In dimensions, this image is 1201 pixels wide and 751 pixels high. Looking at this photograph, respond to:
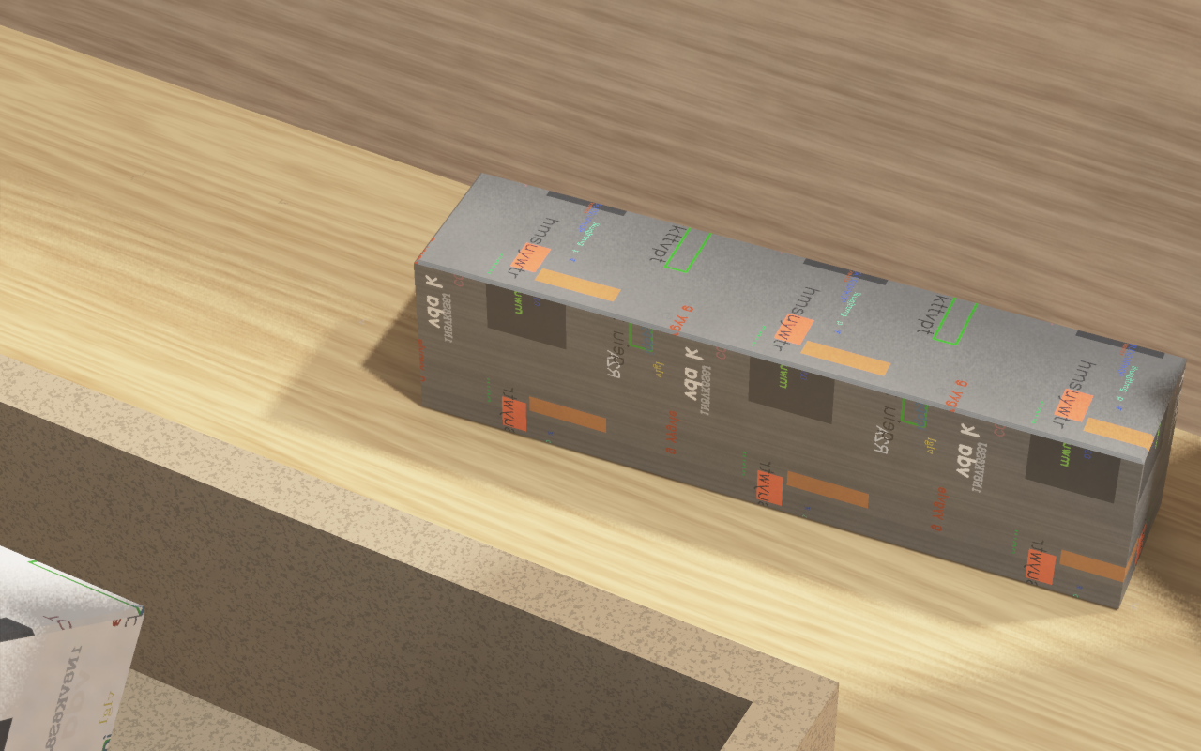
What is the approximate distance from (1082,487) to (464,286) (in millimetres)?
155

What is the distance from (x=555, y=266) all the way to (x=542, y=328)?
0.01 meters

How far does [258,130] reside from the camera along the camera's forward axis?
31.63 inches

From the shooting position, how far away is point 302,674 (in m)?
0.61

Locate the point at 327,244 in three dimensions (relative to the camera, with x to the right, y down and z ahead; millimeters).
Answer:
(-73, -35, 765)

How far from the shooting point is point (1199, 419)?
839mm

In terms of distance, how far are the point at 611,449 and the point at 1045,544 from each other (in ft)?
0.36

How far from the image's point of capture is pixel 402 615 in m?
0.58

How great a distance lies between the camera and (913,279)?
86.2 cm

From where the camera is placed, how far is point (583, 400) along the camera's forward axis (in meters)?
0.69

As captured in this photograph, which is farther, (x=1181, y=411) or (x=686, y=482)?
(x=1181, y=411)

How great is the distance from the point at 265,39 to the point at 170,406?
25.2 centimetres

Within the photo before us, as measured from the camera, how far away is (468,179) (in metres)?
0.93

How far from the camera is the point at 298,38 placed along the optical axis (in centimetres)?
93.2

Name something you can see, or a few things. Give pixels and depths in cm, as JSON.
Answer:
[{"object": "box", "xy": [799, 385], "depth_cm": 65.9}]

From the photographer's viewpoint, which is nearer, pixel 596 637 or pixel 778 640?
pixel 596 637

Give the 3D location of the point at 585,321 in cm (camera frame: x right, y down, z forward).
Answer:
(-0.4, -1.3, 67.4)

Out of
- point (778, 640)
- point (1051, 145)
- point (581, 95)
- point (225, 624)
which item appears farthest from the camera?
point (581, 95)
